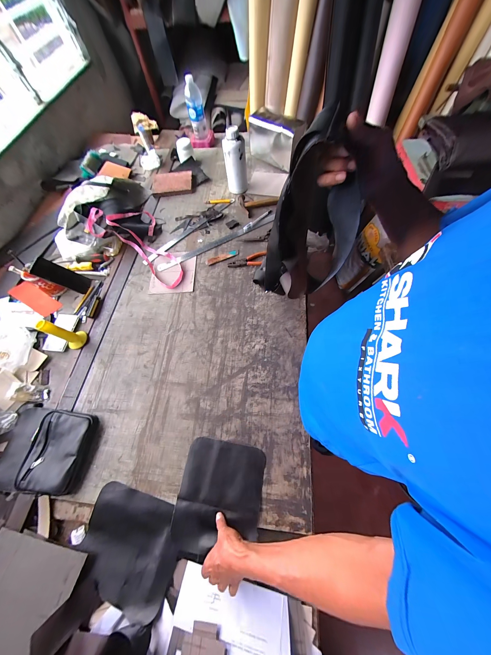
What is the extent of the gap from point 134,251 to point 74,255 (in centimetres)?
22.9

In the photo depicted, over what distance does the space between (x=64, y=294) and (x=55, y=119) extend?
1068mm

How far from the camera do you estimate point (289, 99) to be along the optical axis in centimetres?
148.5

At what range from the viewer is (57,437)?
0.569m

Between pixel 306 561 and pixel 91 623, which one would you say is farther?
pixel 91 623

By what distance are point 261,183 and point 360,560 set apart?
1.248m

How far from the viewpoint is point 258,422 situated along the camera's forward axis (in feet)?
1.868

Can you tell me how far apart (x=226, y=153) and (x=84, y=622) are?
1372mm

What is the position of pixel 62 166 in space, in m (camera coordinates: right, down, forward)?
(-1.020, -0.898, 1.193)

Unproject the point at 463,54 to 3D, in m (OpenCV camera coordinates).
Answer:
(1.183, -1.482, 1.162)

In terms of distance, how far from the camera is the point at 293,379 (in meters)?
0.603

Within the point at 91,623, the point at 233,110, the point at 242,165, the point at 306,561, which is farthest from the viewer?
the point at 233,110

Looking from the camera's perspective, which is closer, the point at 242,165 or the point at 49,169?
the point at 242,165

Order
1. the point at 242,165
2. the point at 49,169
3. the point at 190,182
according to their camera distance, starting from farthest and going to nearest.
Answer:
the point at 49,169 > the point at 190,182 > the point at 242,165

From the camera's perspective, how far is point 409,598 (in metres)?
0.202

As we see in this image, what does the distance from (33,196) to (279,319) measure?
134.6 cm

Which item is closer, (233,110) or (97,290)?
(97,290)

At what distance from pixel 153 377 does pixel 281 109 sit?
232.2 cm

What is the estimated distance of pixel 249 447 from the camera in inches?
21.23

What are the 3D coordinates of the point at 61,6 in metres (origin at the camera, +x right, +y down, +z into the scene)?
(-1.098, -1.918, 1.280)

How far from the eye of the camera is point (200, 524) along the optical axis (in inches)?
19.35

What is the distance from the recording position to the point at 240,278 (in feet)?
2.576

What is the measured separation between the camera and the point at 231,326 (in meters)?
0.702
